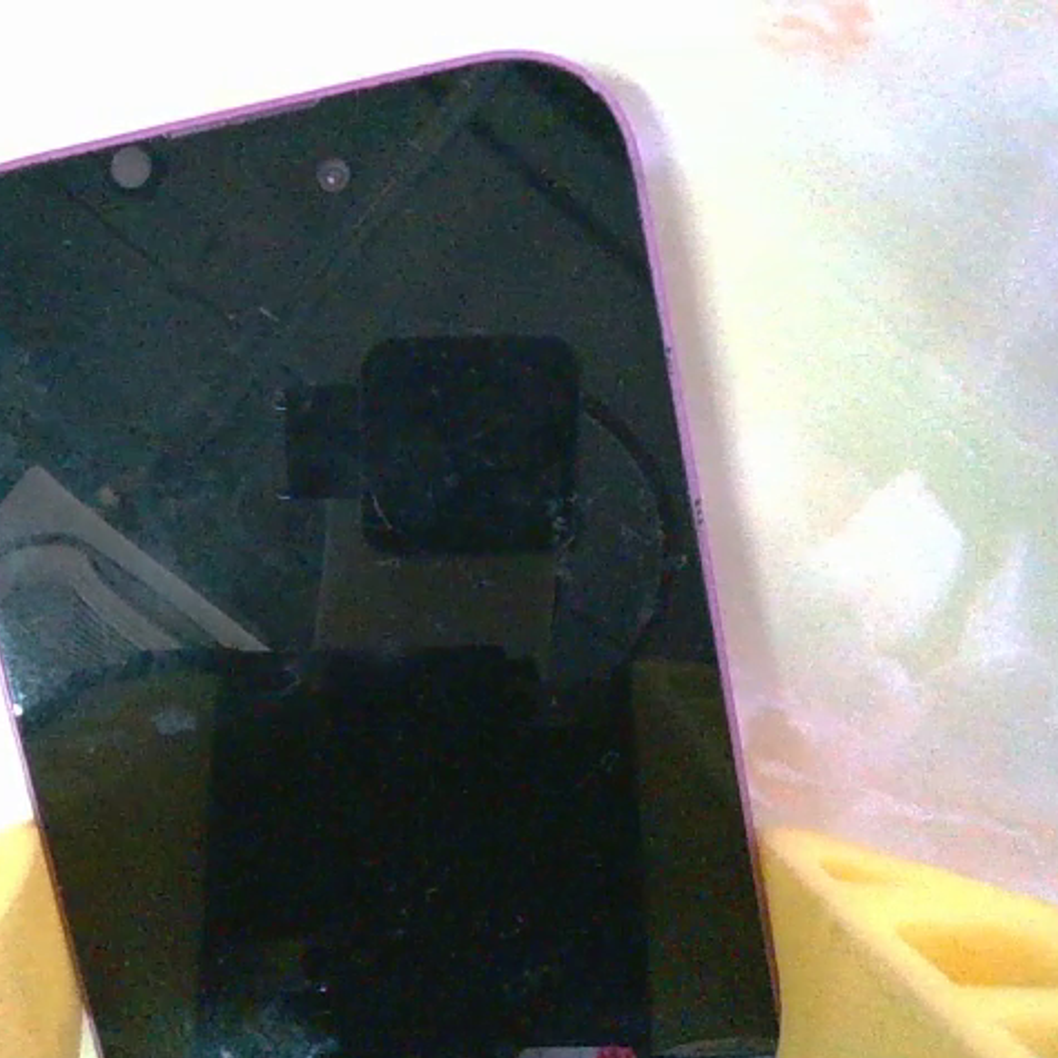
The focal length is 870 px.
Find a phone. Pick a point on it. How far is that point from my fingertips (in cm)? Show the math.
Where the fingertips would meet: at (418, 875), depth ≈ 9.3 cm
Phone: at (299, 377), depth ≈ 8.1 cm
Forward = object depth − fingertip depth = 8.1 − 9.3 = -1.2 cm
Right of the fingertips ≈ -1.1 cm
Down from the fingertips ≈ -5.1 cm
Distance = √(forward² + right² + down²) = √((-1.2)² + (-1.1)² + (-5.1)²) = 5.4 cm
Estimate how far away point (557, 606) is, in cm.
8.2
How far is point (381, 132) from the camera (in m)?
0.079
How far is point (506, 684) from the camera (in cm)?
8.3
